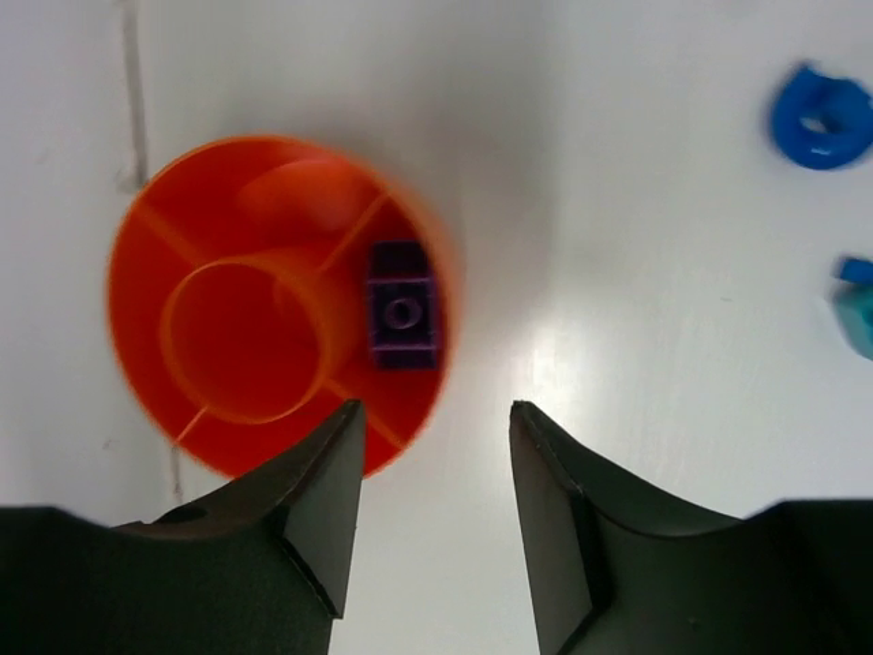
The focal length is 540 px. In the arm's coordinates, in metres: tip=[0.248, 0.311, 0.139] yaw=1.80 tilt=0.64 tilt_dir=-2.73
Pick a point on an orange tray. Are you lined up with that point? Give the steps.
Orange tray: pixel (213, 375)
Going straight down, the gripper lands at: (475, 309)
Offset right in the picture ≈ -0.098 m
Offset up in the picture ≈ -0.009 m
Picture right, in the arm's axes = (cos(yaw), sin(yaw)) = (cos(1.80), sin(1.80)) = (-0.227, 0.974)
Picture up, in the arm's axes = (-sin(yaw), cos(yaw)) = (-0.974, -0.227)
Move = offset right * picture right + offset up * picture up = -0.098 * (-0.227, 0.974) + (-0.009) * (-0.974, -0.227) = (0.031, -0.093) m
New position = tip + move = (0.248, 0.311) + (0.031, -0.093) = (0.279, 0.218) m
Distance to move = sqrt(0.031^2 + (-0.093)^2) = 0.098 m
Lined up (within 0.02 m)? 0.098 >= 0.02, so no
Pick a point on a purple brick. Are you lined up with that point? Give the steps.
Purple brick: pixel (401, 287)
Going straight down, the gripper lands at: (475, 309)
Offset right in the picture ≈ -0.028 m
Offset up in the picture ≈ 0.022 m
Picture right, in the arm's axes = (cos(yaw), sin(yaw)) = (cos(1.80), sin(1.80)) = (-0.227, 0.974)
Picture up, in the arm's axes = (-sin(yaw), cos(yaw)) = (-0.974, -0.227)
Move = offset right * picture right + offset up * picture up = -0.028 * (-0.227, 0.974) + 0.022 * (-0.974, -0.227) = (-0.015, -0.032) m
New position = tip + move = (0.248, 0.311) + (-0.015, -0.032) = (0.233, 0.279) m
Distance to move = sqrt((-0.015)^2 + (-0.032)^2) = 0.035 m
Lined up (within 0.02 m)? 0.035 >= 0.02, so no
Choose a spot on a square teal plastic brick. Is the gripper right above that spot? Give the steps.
Square teal plastic brick: pixel (853, 303)
Going straight down, the gripper lands at: (475, 309)
Offset right in the picture ≈ 0.189 m
Offset up in the picture ≈ 0.009 m
Picture right, in the arm's axes = (cos(yaw), sin(yaw)) = (cos(1.80), sin(1.80)) = (-0.227, 0.974)
Picture up, in the arm's axes = (-sin(yaw), cos(yaw)) = (-0.974, -0.227)
Move = offset right * picture right + offset up * picture up = 0.189 * (-0.227, 0.974) + 0.009 * (-0.974, -0.227) = (-0.052, 0.182) m
New position = tip + move = (0.248, 0.311) + (-0.052, 0.182) = (0.196, 0.493) m
Distance to move = sqrt((-0.052)^2 + 0.182^2) = 0.189 m
Lined up (within 0.02 m)? 0.189 >= 0.02, so no
